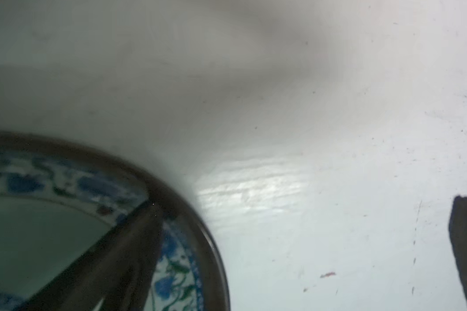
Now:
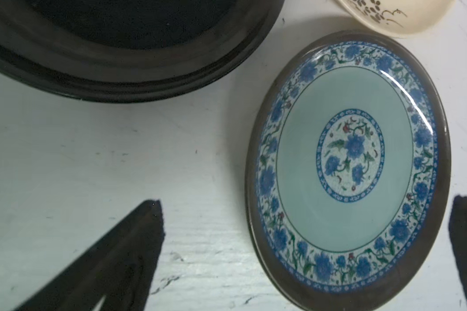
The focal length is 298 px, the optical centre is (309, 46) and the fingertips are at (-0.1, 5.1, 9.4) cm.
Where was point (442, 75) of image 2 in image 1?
[402, 17]
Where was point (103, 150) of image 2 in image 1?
out of view
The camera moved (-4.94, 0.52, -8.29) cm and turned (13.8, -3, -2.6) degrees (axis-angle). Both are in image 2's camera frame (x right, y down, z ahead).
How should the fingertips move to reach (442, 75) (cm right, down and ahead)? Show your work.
Match in image 1: (402, 17)
Lens distortion: small
With the camera's turn undone = (402, 17) rotated by (-13.8, 3, 2.6) degrees = (420, 94)
Parallax in x = 420 − 442 = -22 px
Pixels from centre = 420 − 309 = 111 px
Depth = (focal length × move right − pixels from centre × move ahead) / parallax = (298 × (-4.94) − 111 × (-8.29)) / (-22) = (-1472.12 − (-920.19)) / (-22) = -551.93 / (-22) = 25.1 cm
Right of the camera = (x − centre x) × depth / focal length = (442 − 309) × 25.1 / 298 = 11.2 cm
Down from the camera = (y − centre y) × depth / focal length = (75 − 46) × 25.1 / 298 = 2.4 cm
Offset = (right, down, depth) − fingertips = (11.2, 2.4, 25.1) − (-0.1, 5.1, 9.4) = (11.3, -2.7, 15.7) cm
Is that point where the fingertips would close? no
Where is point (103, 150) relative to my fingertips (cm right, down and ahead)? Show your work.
Match in image 1: out of view, so can't triangulate
Estimated depth ≈ 13.1 cm
Right of the camera ≈ -9.0 cm
Down from the camera ≈ 4.3 cm
Offset = (right, down, depth) − fingertips = (-9.0, 4.3, 13.1) − (-0.1, 5.1, 9.4) = (-8.9, -0.8, 3.7) cm
Is that point where the fingertips would close? no
